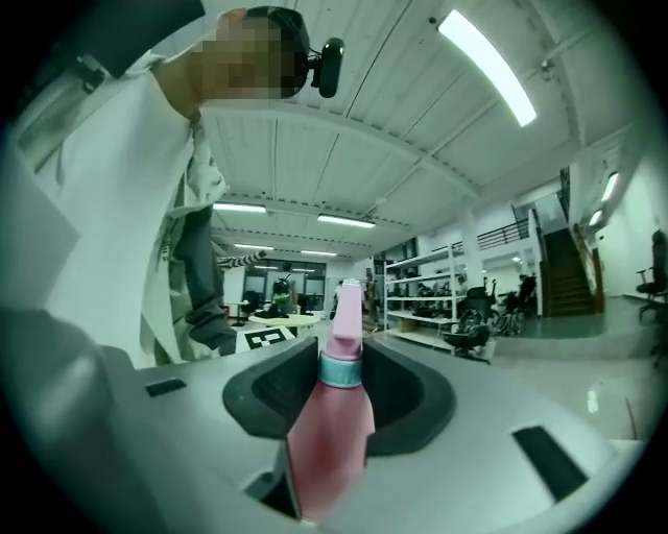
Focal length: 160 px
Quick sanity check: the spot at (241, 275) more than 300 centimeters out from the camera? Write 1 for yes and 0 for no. 1
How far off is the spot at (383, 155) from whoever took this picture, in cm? Depth: 189 centimeters.
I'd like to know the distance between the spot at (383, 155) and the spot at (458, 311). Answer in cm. My estimate is 277 centimeters.
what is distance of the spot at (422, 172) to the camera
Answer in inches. About 82 inches.
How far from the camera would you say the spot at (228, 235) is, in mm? Roughly 4269 millimeters.
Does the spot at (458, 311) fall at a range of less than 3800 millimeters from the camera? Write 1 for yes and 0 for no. 1
